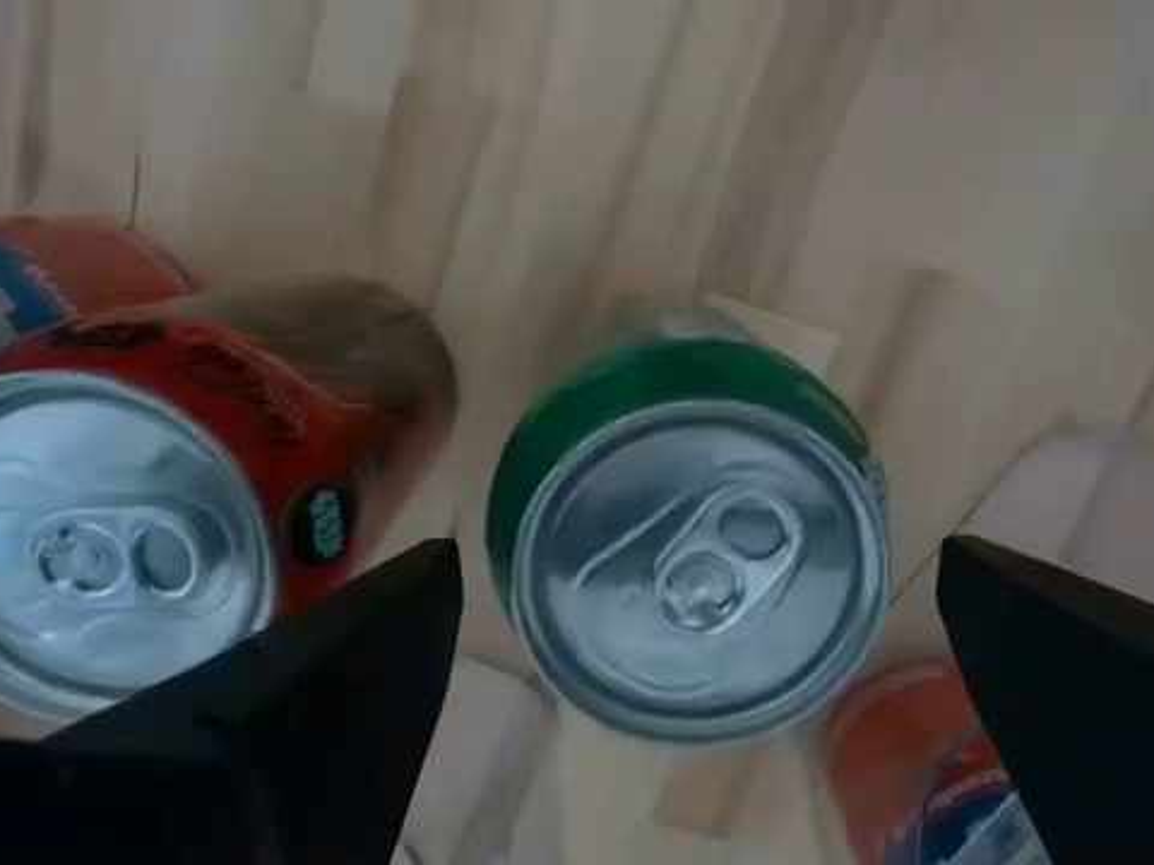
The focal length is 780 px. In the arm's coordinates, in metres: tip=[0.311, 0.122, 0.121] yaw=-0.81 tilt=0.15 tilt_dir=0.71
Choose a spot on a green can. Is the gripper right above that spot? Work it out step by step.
Green can: pixel (686, 551)
Where the gripper would land: (692, 572)
Gap right in the picture ≈ -0.001 m
Gap up in the picture ≈ 0.004 m
Picture right, in the arm's axes = (cos(yaw), sin(yaw)) = (cos(-0.81), sin(-0.81)) = (0.689, -0.724)
Picture up, in the arm's axes = (-sin(yaw), cos(yaw)) = (0.724, 0.689)
Move = gap right · picture right + gap up · picture up = -0.001 · (0.689, -0.724) + 0.004 · (0.724, 0.689) = (0.002, 0.003) m
Target = tip + move = (0.311, 0.122) + (0.002, 0.003) = (0.313, 0.125) m
Length of the move = √(0.002² + 0.003²) = 0.004 m
Lined up (within 0.02 m)? 0.004 < 0.02, so yes
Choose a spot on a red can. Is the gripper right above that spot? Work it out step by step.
Red can: pixel (111, 529)
Where the gripper would land: (692, 572)
Gap right in the picture ≈ -0.081 m
Gap up in the picture ≈ 0.008 m
Picture right, in the arm's axes = (cos(yaw), sin(yaw)) = (cos(-0.81), sin(-0.81)) = (0.689, -0.724)
Picture up, in the arm's axes = (-sin(yaw), cos(yaw)) = (0.724, 0.689)
Move = gap right · picture right + gap up · picture up = -0.081 · (0.689, -0.724) + 0.008 · (0.724, 0.689) = (-0.050, 0.064) m
Target = tip + move = (0.311, 0.122) + (-0.050, 0.064) = (0.261, 0.186) m
Length of the move = √((-0.050)² + 0.064²) = 0.081 m
Lined up (within 0.02 m)? 0.081 ≥ 0.02, so no
